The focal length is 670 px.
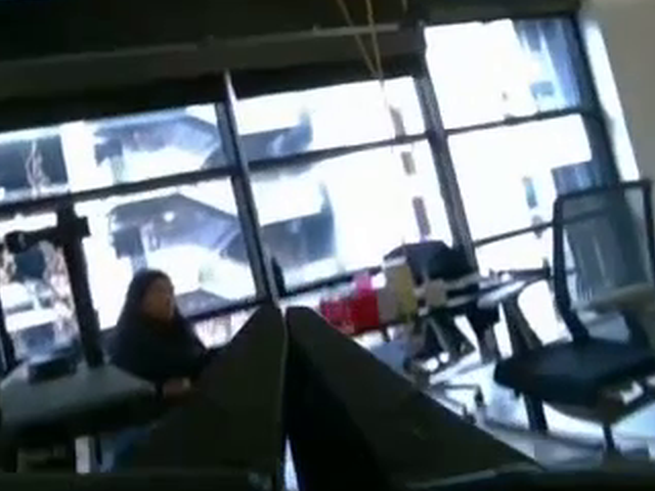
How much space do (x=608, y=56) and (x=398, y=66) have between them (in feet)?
4.552

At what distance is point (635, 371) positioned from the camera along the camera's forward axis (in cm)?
255.3

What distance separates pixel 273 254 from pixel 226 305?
0.396 metres

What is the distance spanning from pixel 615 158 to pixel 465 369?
6.113 ft

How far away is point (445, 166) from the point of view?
4214 millimetres

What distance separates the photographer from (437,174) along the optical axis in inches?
165.72

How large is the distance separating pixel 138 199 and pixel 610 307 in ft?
7.380

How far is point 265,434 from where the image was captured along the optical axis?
6.6 centimetres

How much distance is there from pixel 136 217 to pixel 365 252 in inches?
53.22

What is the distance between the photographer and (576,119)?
4645mm

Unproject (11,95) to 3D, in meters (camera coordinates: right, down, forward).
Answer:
(-1.556, -0.741, 3.057)

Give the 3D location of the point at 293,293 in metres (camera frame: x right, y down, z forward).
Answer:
(-0.202, 0.269, 3.751)

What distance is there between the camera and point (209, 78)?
12.051 feet

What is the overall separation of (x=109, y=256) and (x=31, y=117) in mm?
826

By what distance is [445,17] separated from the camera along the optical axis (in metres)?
4.207

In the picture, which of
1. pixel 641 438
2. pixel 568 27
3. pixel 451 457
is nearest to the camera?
pixel 451 457

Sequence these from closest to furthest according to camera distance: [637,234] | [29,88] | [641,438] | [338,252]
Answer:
[637,234] < [29,88] < [641,438] < [338,252]

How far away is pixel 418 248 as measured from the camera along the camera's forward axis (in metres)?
3.688

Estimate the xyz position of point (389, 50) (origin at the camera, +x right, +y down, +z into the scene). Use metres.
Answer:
(0.354, -1.159, 3.999)

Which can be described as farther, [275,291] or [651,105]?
[651,105]

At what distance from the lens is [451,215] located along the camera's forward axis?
4201mm

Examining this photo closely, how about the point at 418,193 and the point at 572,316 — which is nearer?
the point at 572,316

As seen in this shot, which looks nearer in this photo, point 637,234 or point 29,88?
point 637,234
